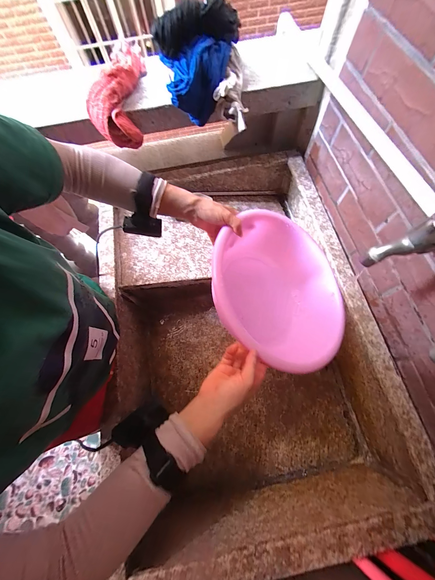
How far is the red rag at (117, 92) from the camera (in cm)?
48.1
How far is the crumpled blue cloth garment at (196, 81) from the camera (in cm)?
45.2
